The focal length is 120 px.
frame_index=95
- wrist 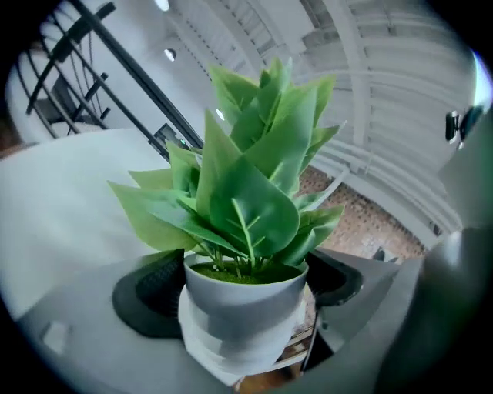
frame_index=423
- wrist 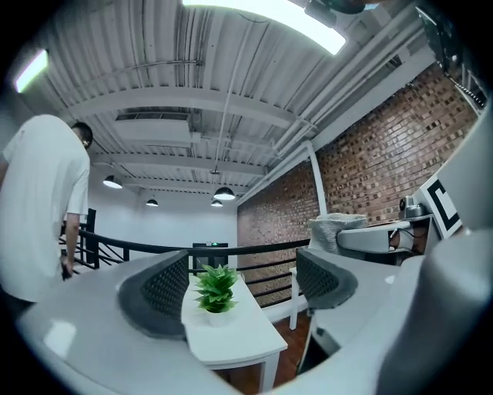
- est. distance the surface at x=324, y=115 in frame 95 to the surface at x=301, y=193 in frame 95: 1.52 m
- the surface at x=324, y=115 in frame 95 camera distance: 1.65 m
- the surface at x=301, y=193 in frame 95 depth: 1.97 m
